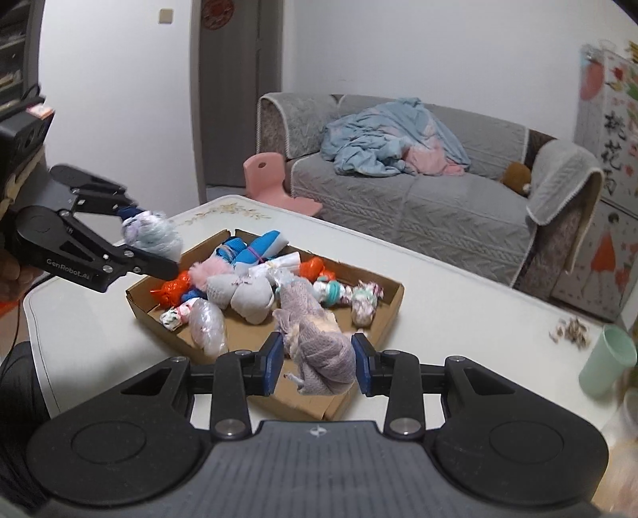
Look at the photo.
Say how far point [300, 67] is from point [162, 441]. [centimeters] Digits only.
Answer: 199.2
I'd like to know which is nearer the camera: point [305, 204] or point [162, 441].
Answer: point [162, 441]
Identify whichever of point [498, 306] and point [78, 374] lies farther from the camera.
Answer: point [498, 306]
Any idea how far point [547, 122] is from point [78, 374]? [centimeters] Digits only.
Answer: 180.7
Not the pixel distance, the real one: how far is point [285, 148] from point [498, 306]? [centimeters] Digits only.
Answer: 112.3
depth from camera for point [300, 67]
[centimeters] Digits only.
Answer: 151.7
